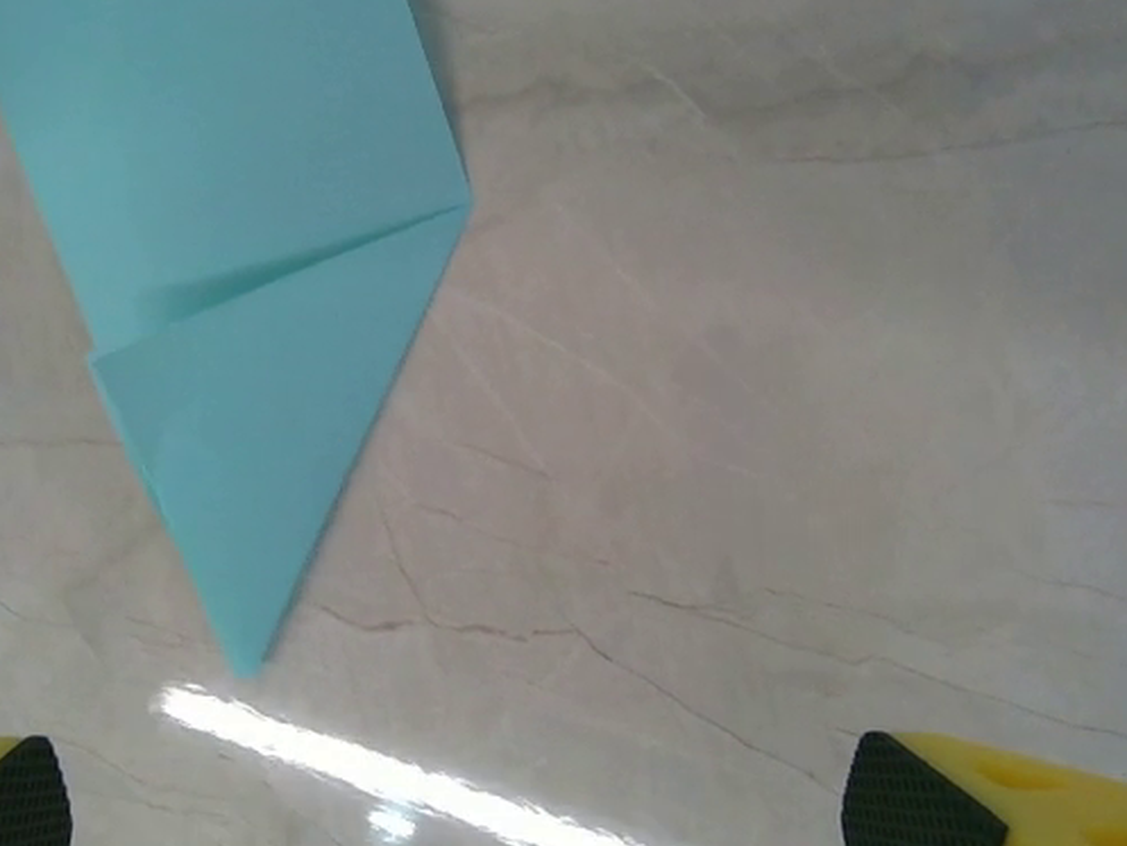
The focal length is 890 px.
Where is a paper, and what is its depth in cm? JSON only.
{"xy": [207, 69], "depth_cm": 20.0}
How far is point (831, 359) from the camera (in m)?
0.18
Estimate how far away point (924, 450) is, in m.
0.18
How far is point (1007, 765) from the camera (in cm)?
7.9
